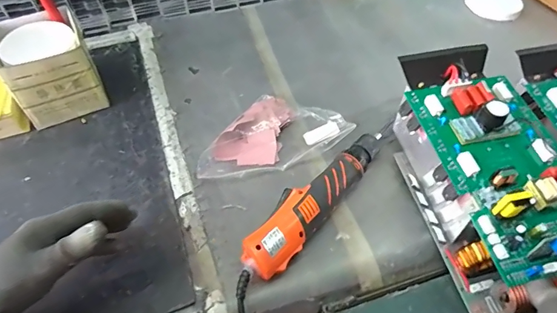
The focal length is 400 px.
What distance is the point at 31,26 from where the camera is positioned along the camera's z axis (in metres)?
0.546

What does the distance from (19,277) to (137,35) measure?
0.488 m

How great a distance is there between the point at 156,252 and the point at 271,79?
31.3 centimetres

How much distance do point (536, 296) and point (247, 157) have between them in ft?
1.157

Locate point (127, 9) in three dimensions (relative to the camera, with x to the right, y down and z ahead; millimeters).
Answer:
(-273, -265, 719)

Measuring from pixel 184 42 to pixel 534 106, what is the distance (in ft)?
1.786

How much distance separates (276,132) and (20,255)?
324mm

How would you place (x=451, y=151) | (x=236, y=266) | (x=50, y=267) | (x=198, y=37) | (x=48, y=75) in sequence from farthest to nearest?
(x=198, y=37) → (x=48, y=75) → (x=236, y=266) → (x=451, y=151) → (x=50, y=267)

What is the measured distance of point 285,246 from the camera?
1.382ft

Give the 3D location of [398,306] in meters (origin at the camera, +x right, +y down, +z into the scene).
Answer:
(0.128, 0.159, 0.422)

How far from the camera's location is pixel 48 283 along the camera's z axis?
35.7cm

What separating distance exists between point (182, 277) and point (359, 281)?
0.195 m

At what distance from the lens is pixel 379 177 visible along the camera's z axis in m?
0.513

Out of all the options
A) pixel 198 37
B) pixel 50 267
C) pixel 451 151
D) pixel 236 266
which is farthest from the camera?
pixel 198 37

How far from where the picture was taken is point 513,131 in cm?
41.7

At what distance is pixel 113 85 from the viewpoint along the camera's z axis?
62.8 cm

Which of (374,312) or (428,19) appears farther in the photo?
(428,19)

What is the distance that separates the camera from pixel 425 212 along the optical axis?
450mm

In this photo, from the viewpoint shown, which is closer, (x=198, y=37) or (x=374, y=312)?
(x=374, y=312)

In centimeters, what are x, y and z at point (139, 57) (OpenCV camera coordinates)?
(-23.5, -16.7, 67.2)

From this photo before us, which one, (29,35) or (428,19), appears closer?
(29,35)

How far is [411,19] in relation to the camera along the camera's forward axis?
0.719 metres

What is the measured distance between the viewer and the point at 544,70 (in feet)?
1.601
